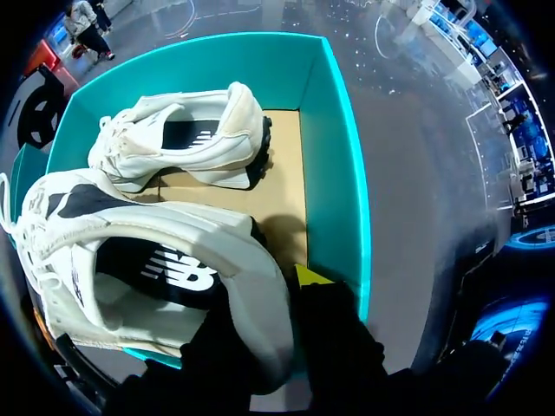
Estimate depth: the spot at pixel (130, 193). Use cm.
21.6 cm.

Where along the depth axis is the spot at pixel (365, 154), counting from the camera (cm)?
26.9 cm.

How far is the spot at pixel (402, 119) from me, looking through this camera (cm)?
29.5 cm.

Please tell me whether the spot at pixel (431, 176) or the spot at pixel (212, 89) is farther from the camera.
The spot at pixel (431, 176).

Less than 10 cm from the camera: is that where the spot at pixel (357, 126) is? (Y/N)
N.

